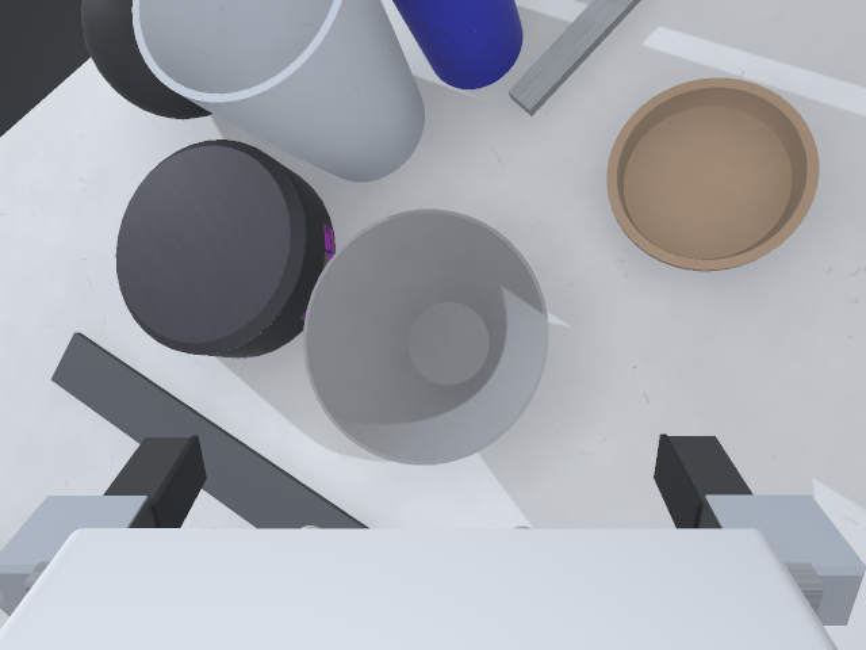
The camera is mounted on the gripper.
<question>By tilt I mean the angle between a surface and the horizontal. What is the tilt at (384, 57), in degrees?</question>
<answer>85</answer>
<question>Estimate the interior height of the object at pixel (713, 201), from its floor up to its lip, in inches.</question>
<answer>0.4</answer>
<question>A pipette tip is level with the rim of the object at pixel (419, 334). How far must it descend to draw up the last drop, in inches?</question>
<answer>1.5</answer>
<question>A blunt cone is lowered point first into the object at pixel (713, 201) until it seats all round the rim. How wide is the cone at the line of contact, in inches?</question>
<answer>2.4</answer>
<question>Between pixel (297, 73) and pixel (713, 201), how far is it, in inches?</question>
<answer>5.9</answer>
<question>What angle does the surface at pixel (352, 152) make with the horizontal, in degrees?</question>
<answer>84</answer>
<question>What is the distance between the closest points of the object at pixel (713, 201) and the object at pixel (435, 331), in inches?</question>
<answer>1.7</answer>
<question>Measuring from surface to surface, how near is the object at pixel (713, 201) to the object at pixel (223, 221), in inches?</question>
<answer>4.3</answer>
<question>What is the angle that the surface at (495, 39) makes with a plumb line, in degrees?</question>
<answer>0</answer>
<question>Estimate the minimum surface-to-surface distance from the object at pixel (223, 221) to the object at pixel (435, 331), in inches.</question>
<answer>0.6</answer>
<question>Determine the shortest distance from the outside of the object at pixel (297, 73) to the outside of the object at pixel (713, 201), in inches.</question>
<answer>3.0</answer>
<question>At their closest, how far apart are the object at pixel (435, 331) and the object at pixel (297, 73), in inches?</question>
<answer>1.1</answer>
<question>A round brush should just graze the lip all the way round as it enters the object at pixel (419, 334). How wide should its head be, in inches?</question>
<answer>3.3</answer>
